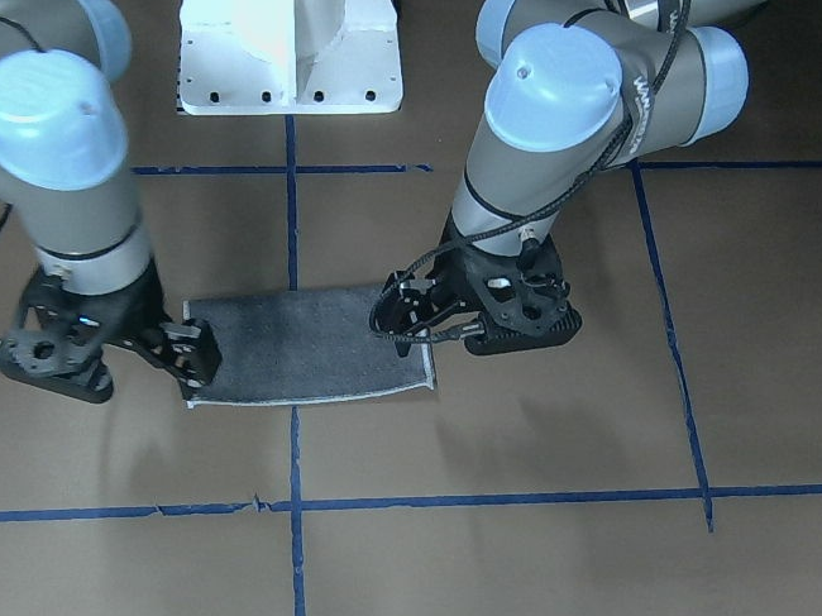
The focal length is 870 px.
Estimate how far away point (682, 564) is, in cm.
82.7
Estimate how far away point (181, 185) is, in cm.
97.8
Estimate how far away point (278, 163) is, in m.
1.003
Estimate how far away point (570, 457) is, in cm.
86.5
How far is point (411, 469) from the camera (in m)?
0.853
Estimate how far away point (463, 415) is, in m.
0.880
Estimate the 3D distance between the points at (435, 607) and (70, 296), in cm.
42.0
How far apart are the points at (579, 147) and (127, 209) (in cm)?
29.0
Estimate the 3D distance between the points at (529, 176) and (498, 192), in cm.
2.9
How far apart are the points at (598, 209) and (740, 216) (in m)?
0.165
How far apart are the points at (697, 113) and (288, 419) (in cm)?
46.3
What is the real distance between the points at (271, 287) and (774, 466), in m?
0.544
